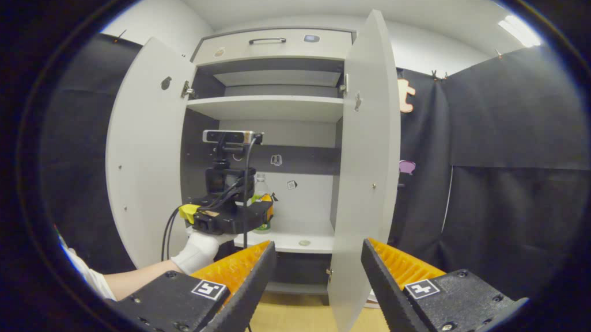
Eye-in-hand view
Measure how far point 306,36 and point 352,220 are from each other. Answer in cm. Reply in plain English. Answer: distance from point 306,36 to point 352,220 is roughly 58.9 centimetres
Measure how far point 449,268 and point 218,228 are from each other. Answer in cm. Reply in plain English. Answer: distance from point 449,268 to point 218,228 is roughly 135.8 centimetres
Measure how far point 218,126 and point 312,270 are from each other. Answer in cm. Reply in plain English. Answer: distance from point 218,126 to point 312,270 is roughly 77.2 centimetres
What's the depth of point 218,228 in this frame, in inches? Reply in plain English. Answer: Relative to the camera, point 218,228 sits at a depth of 9.7 inches.
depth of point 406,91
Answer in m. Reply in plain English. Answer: Along the camera's viewing axis, point 406,91 is 0.910 metres out.
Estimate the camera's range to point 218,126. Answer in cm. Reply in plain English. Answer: The distance from the camera to point 218,126 is 70.4 centimetres.
